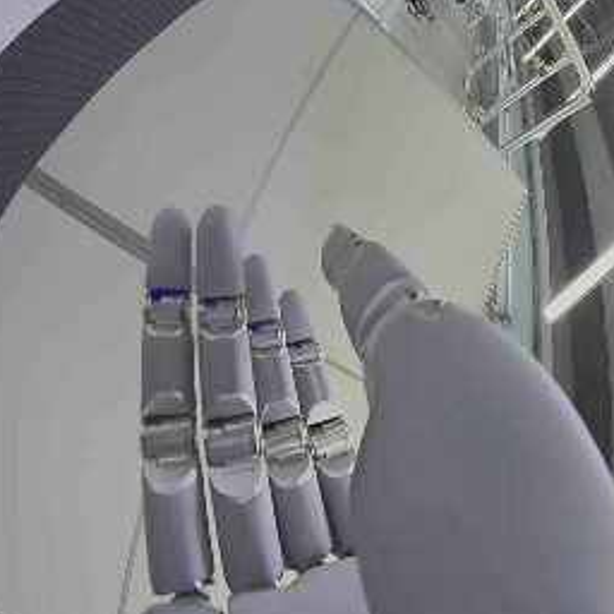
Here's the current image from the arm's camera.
Prompt: Which of the spot at pixel (x=581, y=161) and the spot at pixel (x=190, y=154) is the camera farther from?
Response: the spot at pixel (x=581, y=161)

Prompt: What distance separates the spot at pixel (x=188, y=159) from the camera (centimetres)?
Response: 104.5 cm

Prompt: How far is the spot at pixel (x=356, y=121) located from the spot at pixel (x=416, y=154) (centimetres)?
Response: 26.0 cm

Prompt: Please tell me the depth of the spot at pixel (x=416, y=154) as seen from the camera. (in centimetres)
Response: 118.8 cm

